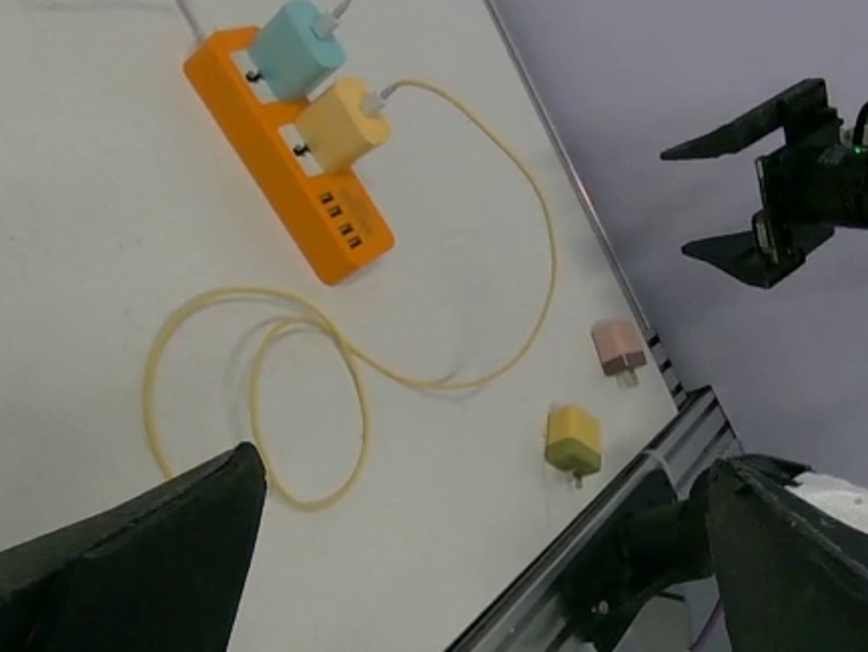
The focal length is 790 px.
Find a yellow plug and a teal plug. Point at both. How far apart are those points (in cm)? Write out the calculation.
Yellow plug: at (337, 131), depth ≈ 46.6 cm
Teal plug: at (297, 53), depth ≈ 45.3 cm
Difference in the image plane ≈ 4.6 cm
Depth difference = 46.6 - 45.3 = 1.3 cm
Straight-line distance = √(difference in the image plane² + depth difference²) = √(4.6² + 1.3²) = 4.8 cm
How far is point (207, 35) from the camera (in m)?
0.49
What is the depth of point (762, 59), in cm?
74.5
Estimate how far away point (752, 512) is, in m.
0.12
